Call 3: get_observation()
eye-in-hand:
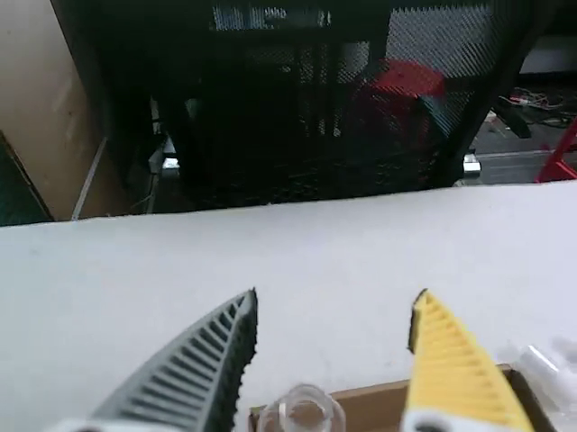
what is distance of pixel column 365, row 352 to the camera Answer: Roughly 29.7 centimetres from the viewpoint.
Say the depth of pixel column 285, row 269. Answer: Its depth is about 34.5 centimetres.
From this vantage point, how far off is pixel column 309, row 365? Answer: Looks like 28.9 centimetres.
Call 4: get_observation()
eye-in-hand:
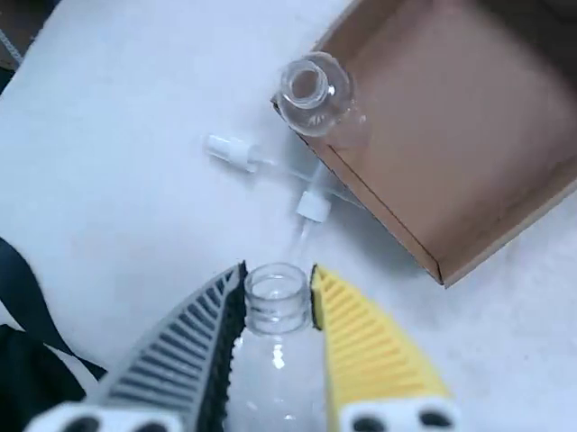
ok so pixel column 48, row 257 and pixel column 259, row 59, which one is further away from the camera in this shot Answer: Probably pixel column 48, row 257.
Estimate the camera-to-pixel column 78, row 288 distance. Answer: Estimated at 38.6 centimetres.
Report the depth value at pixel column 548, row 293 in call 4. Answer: That's 27.8 centimetres.
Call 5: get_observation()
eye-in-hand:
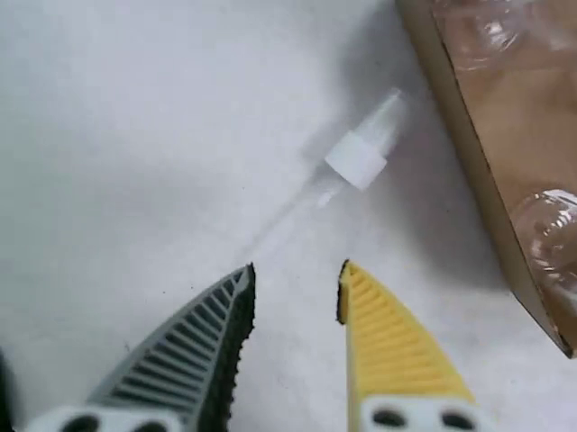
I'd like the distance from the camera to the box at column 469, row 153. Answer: Looks like 15.5 centimetres.
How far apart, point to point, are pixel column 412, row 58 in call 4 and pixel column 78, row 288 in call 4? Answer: It's about 35.1 centimetres.
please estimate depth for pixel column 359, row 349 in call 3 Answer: Roughly 29.8 centimetres.
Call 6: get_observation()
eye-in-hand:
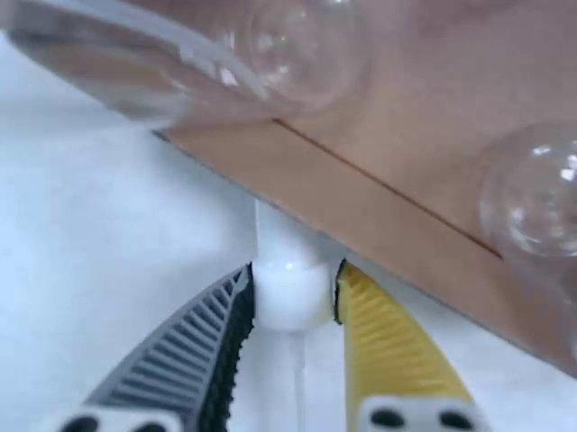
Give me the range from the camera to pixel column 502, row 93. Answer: The camera is 10.4 centimetres from pixel column 502, row 93.
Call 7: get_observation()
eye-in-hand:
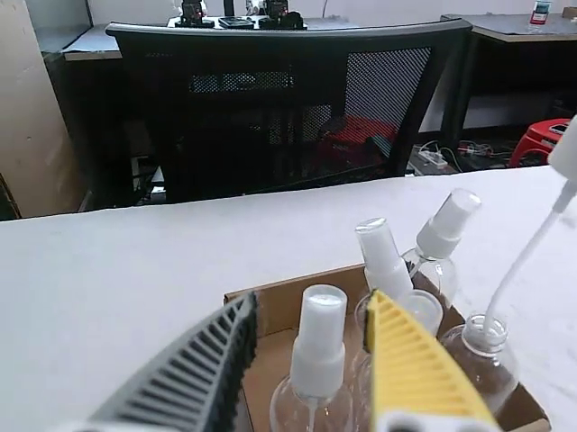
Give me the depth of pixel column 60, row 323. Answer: 31.8 centimetres from the camera.
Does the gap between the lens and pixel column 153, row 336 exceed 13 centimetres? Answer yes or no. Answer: Yes.
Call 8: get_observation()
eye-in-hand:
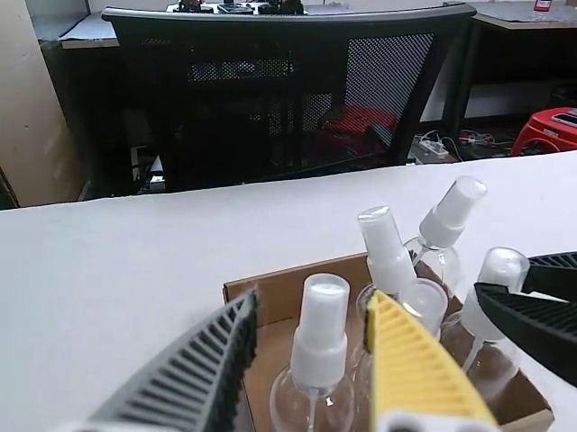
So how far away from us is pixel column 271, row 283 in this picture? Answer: It's roughly 30.7 centimetres from the lens.
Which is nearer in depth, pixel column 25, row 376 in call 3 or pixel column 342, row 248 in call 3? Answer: Pixel column 25, row 376 in call 3 is closest.
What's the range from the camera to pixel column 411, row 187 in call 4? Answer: That's 30.1 centimetres.
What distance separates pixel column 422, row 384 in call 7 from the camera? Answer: About 9.2 centimetres from the camera.
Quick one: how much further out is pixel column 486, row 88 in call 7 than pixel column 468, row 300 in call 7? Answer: I'd say 167.3 centimetres.
